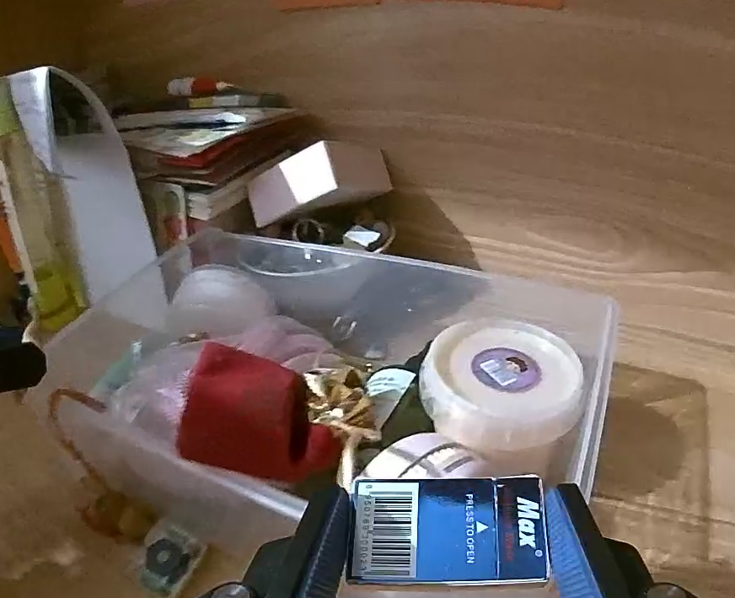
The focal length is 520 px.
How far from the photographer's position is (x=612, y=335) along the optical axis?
209 millimetres

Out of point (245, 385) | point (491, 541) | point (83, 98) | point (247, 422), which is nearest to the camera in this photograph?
point (491, 541)

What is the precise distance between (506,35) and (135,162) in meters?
0.249

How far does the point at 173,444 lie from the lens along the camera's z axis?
17.4 cm

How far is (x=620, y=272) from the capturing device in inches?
12.74

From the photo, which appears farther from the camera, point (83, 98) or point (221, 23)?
point (221, 23)

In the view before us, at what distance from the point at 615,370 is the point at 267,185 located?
0.838 ft

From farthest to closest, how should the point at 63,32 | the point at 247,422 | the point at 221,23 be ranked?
the point at 63,32
the point at 221,23
the point at 247,422

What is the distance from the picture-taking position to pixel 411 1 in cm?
30.6

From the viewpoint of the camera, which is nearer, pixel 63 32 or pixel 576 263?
pixel 576 263

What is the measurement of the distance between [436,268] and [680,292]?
0.585 feet

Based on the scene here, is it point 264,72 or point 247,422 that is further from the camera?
point 264,72

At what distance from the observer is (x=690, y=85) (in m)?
0.246

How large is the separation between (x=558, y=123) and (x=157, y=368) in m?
0.268

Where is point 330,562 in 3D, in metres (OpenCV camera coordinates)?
(-0.008, 0.050, 0.090)

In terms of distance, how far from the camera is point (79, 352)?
247 millimetres

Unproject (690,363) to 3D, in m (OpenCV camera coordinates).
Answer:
(0.212, 0.038, 0.295)

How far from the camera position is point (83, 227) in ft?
1.242

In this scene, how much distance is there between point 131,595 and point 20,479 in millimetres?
128

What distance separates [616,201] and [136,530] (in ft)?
1.093

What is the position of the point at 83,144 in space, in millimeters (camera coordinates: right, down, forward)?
(-208, -116, 326)

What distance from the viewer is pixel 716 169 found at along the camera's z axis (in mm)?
260

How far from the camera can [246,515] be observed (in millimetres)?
169
